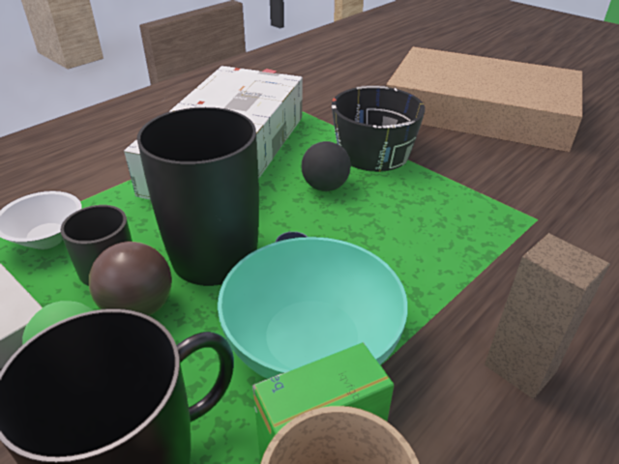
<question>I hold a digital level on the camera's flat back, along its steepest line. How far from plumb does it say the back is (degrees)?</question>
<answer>39</answer>
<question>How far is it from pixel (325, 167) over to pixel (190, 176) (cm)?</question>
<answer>20.1</answer>
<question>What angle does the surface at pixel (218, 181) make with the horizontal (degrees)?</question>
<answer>90</answer>
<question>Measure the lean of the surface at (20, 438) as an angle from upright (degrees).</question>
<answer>2</answer>
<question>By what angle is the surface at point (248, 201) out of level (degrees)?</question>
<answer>89</answer>
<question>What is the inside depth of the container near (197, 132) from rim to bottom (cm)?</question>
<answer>13.3</answer>
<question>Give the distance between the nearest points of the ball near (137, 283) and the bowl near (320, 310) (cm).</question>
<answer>5.1</answer>
